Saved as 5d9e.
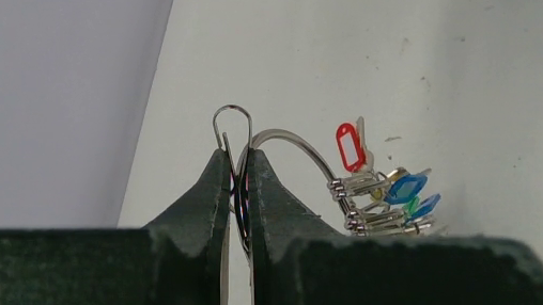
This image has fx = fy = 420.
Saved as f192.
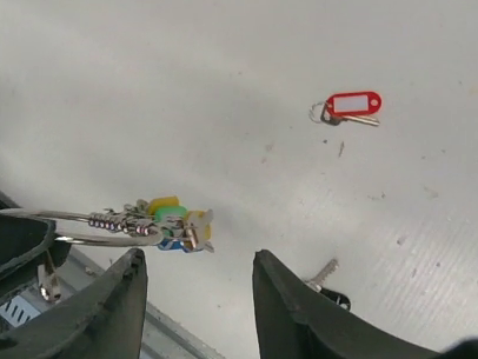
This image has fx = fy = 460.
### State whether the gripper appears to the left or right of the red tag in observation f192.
left

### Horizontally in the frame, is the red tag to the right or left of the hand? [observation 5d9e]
right

